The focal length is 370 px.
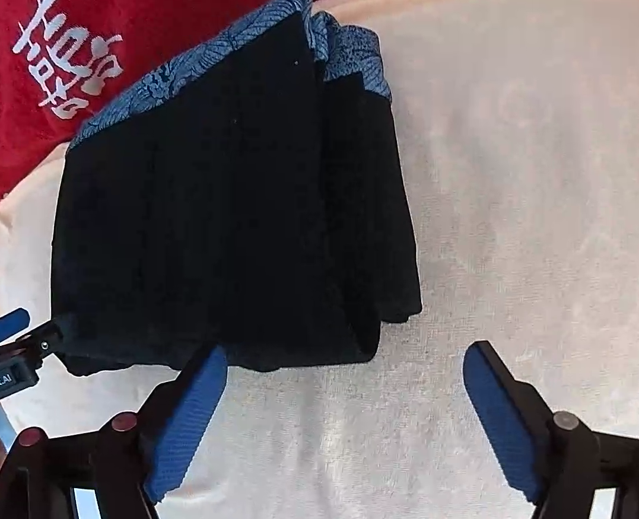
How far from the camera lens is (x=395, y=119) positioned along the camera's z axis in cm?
19.7

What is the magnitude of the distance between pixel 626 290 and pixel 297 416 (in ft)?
0.647

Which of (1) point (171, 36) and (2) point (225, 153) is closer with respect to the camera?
(2) point (225, 153)

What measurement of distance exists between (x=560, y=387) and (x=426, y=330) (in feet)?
0.255

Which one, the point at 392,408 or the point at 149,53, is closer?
the point at 392,408

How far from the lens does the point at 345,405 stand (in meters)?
0.191

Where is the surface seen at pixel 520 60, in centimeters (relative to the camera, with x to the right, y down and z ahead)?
(11.5, -11.5, 16.4)

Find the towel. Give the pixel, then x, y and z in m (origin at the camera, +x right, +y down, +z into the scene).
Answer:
[560, 203], at (0.120, -0.028, 0.151)

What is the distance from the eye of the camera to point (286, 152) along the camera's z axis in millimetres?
148

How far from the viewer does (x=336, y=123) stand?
0.151 metres

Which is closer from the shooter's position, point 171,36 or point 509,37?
point 509,37

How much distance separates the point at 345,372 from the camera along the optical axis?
0.194 m

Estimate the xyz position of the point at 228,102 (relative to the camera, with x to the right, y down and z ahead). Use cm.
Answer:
(-4.7, -7.8, 16.7)

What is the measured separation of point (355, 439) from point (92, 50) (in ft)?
1.204

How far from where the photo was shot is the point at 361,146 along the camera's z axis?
14.8 centimetres

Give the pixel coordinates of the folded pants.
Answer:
(235, 203)

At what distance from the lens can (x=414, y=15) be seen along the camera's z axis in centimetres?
19.5

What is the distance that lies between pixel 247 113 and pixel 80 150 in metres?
0.176

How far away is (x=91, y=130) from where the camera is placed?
0.752ft
